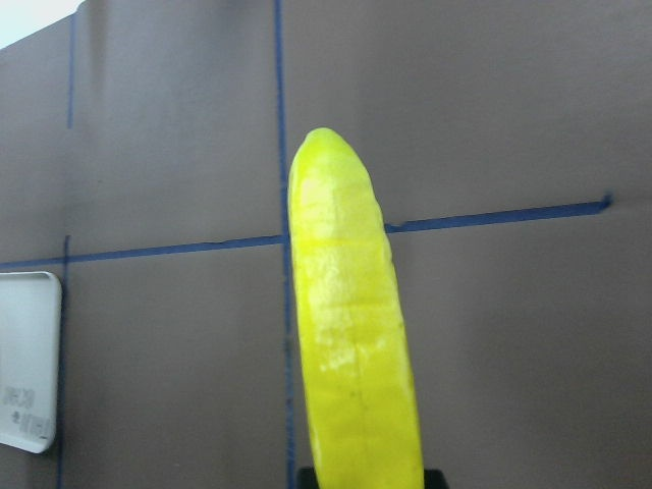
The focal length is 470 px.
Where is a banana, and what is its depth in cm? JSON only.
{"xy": [359, 384], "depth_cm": 11.9}
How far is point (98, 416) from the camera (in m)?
0.646
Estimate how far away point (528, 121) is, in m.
0.411
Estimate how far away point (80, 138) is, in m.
0.725
